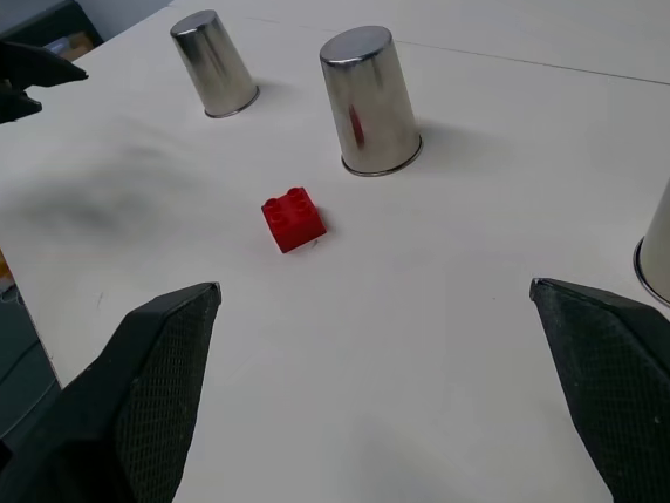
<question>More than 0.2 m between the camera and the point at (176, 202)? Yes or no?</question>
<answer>Yes</answer>
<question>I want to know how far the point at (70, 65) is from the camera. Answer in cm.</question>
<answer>36.0 cm</answer>
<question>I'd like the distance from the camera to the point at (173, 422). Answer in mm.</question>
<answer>72 mm</answer>
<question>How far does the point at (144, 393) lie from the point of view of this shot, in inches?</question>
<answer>2.5 in</answer>
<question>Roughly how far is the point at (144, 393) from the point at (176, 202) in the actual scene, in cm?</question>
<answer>30.7 cm</answer>
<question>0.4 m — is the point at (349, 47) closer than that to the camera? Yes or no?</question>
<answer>Yes</answer>
